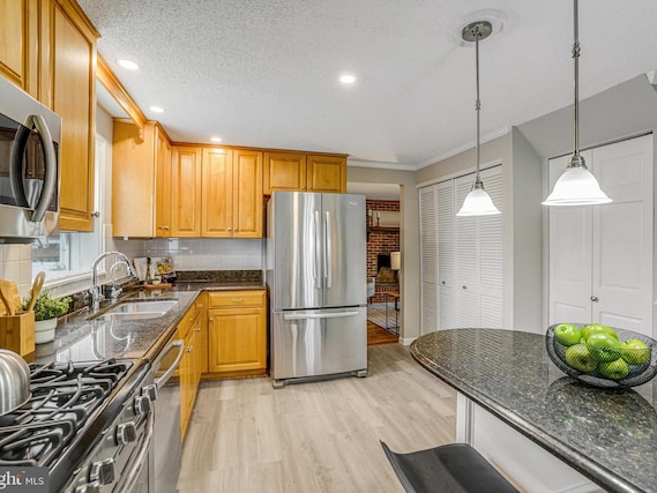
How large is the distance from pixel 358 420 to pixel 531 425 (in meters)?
2.03

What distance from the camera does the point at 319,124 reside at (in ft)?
9.65

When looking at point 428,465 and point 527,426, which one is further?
point 428,465

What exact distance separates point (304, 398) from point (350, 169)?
2645 mm

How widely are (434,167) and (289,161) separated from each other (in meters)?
1.74

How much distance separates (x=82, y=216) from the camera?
63.3 inches

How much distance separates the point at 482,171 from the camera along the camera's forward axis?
3.42 meters

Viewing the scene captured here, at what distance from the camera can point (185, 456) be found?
2194mm

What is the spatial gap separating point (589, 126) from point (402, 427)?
2632 mm

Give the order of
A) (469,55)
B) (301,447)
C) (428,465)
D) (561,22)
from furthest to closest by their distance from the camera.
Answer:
(301,447) > (469,55) > (561,22) > (428,465)

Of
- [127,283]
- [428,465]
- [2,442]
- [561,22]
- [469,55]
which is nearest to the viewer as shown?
[2,442]

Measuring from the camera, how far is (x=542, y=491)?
3.50 feet

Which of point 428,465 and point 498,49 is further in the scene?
point 498,49

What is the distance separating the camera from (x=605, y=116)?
241cm

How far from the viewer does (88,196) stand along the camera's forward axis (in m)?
1.66

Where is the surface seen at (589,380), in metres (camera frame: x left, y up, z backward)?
(-0.77, -0.40, -1.01)

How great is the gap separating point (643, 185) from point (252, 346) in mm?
3429

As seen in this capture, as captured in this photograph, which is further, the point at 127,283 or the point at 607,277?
the point at 127,283

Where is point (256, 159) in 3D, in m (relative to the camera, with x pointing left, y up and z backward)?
(0.75, 0.91, -3.71)

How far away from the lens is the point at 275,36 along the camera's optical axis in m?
1.71

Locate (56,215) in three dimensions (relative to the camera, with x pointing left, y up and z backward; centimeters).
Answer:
(94, 11, -124)

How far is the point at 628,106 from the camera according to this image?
2254 millimetres

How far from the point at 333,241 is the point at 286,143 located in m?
1.11
